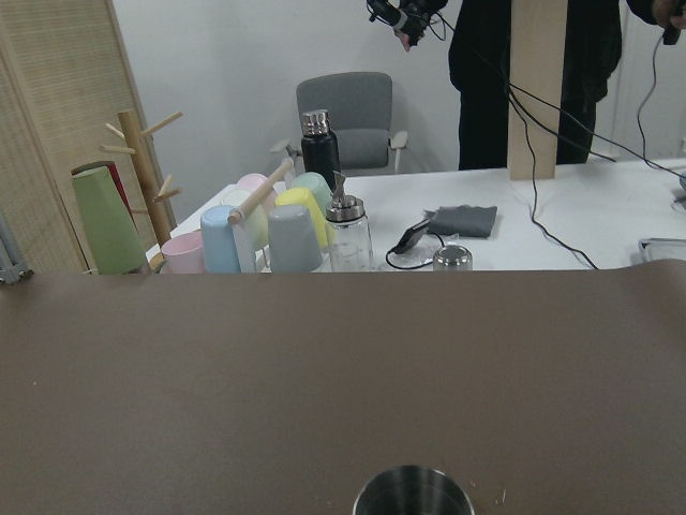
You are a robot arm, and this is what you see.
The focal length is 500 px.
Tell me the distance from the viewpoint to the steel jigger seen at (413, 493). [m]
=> 0.333m
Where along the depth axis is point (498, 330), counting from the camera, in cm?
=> 47.4cm
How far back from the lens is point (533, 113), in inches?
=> 41.1in
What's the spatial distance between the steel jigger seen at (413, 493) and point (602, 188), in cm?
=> 88.5cm
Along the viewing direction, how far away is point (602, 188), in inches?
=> 39.9in
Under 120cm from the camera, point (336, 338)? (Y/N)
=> Y
